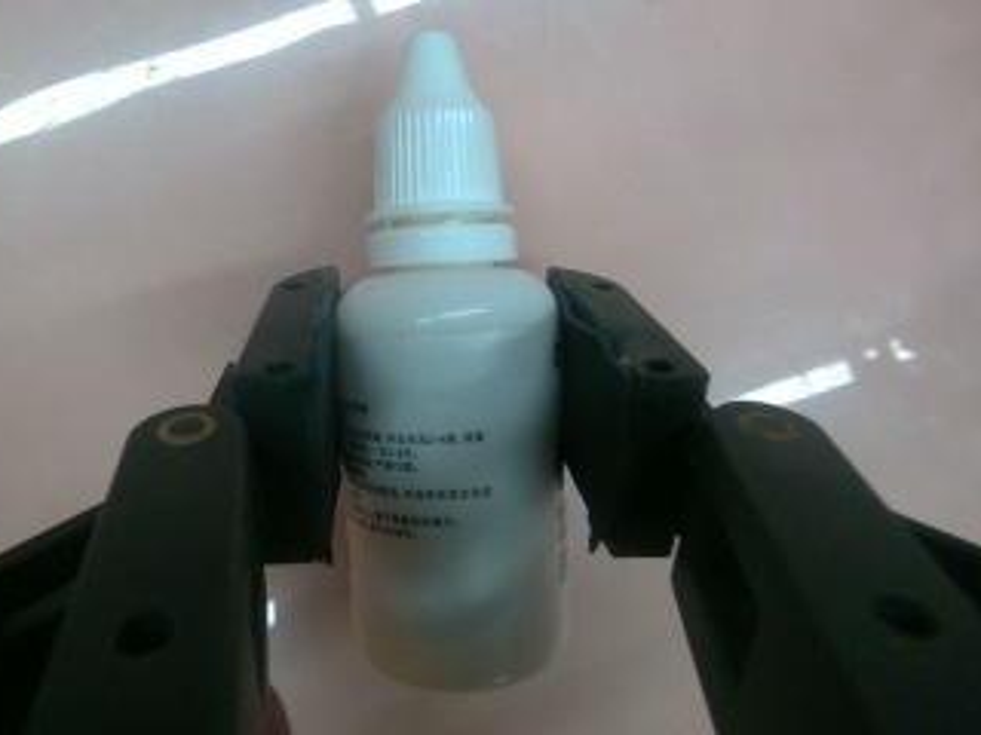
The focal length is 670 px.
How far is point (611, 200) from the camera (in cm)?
10.7
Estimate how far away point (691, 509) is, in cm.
7.6
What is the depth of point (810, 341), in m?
0.111
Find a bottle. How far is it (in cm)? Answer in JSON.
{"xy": [455, 512], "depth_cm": 7.9}
